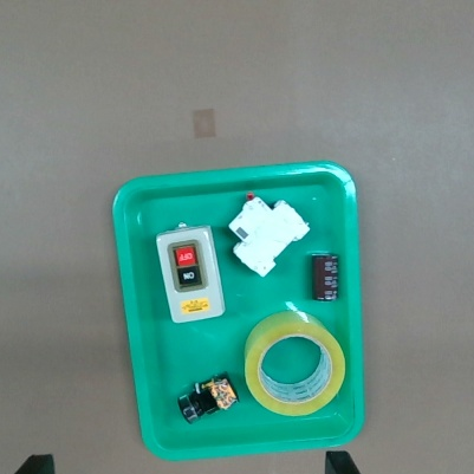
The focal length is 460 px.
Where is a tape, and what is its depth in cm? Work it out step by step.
Position in the image: (300, 398)
Edge pixels: (294, 311), (294, 415)
Size in pixels = 415 - 311 = 104 px
Physical size ≈ 11.7 cm
Distance = focal length × physical size / size in pixels = 460 × 11.7 / 104 = 51.8 cm
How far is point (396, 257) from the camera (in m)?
0.526
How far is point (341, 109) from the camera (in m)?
0.496
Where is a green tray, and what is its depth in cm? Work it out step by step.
Position in the image: (174, 355)
Edge pixels: (231, 170), (255, 453)
Size in pixels = √((255 - 231)² + (453 - 170)²) = 284 px
Physical size ≈ 32.9 cm
Distance = focal length × physical size / size in pixels = 460 × 32.9 / 284 = 53.3 cm
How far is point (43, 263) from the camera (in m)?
0.530
